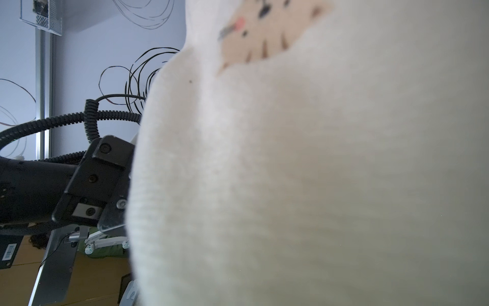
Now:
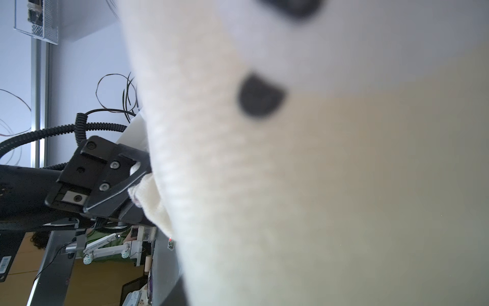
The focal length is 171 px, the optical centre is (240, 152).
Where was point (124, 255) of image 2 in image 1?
[124, 246]
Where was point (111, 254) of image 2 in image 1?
[111, 245]
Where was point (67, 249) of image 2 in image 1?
[70, 237]
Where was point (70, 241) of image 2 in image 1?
[73, 230]
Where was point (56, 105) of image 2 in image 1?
[60, 96]
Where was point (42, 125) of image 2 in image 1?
[47, 115]
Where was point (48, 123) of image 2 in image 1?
[52, 114]
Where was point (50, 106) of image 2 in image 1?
[54, 97]
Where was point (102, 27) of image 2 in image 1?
[104, 19]
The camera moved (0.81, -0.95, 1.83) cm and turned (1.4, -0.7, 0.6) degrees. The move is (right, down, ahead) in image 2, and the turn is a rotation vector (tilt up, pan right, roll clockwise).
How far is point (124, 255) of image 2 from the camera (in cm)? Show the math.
In image 1: (124, 246)
Lens distortion: small, but non-square pixels can throw off triangulation
Depth by eye ≈ 104.9 cm
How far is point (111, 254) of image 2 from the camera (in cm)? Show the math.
In image 1: (111, 245)
Lens distortion: small, but non-square pixels can throw off triangulation
Depth by eye ≈ 105.3 cm
